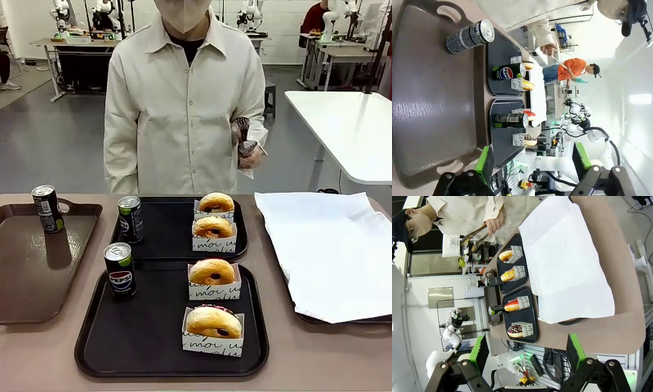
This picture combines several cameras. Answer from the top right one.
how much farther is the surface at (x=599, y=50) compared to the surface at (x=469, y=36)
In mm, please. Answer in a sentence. With the surface at (x=469, y=36) set to zero depth, the surface at (x=599, y=50) sits at 3528 mm.
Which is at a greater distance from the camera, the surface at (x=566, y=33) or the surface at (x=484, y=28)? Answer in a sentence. In terms of distance to the camera, between the surface at (x=566, y=33) and the surface at (x=484, y=28) the larger belongs to the surface at (x=566, y=33).
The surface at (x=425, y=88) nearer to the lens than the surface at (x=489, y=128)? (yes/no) yes
